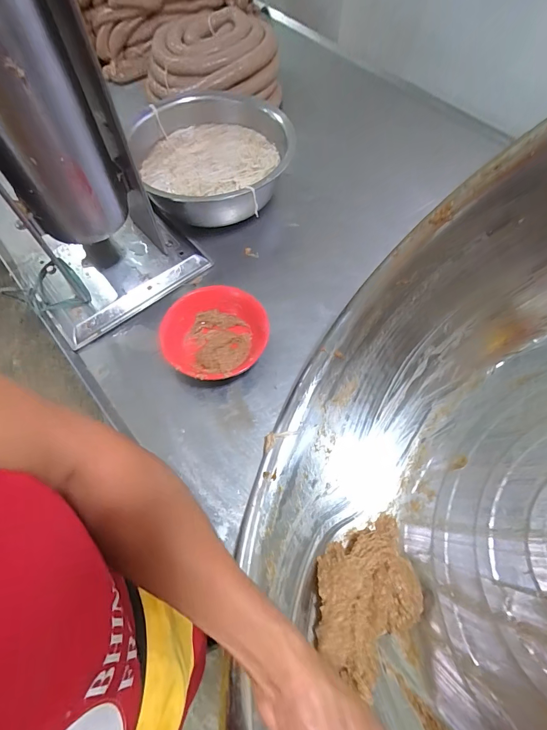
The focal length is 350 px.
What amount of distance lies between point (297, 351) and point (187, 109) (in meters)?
0.579

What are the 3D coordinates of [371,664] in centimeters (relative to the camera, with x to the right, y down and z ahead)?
(9.9, 30.3, 35.0)

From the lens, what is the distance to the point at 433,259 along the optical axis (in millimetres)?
446

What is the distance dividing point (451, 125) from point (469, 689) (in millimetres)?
1442

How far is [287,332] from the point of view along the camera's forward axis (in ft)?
2.006

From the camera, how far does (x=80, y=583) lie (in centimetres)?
21.3

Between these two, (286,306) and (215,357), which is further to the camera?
(286,306)

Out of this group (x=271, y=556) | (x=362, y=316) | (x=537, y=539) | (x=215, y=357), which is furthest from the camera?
(x=215, y=357)

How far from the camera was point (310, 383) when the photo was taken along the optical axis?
513mm

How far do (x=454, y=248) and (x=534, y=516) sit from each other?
31.1 cm

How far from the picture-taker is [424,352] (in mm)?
503

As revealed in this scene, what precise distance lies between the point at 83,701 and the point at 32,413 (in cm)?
18.3

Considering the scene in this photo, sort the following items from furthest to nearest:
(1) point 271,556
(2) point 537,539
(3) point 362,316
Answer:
(3) point 362,316
(1) point 271,556
(2) point 537,539

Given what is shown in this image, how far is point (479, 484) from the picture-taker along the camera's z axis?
0.416 m

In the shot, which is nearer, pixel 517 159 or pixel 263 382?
pixel 517 159

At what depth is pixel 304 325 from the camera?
61.8cm

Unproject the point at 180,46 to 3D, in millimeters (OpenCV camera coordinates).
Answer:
(-215, -739, 804)

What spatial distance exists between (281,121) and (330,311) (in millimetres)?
392

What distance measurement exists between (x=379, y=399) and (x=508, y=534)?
222mm

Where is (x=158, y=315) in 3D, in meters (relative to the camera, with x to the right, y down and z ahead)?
(-0.214, -0.093, 0.643)

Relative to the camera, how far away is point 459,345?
48.3 centimetres

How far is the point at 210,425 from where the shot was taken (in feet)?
1.791

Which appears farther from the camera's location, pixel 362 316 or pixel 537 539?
pixel 362 316
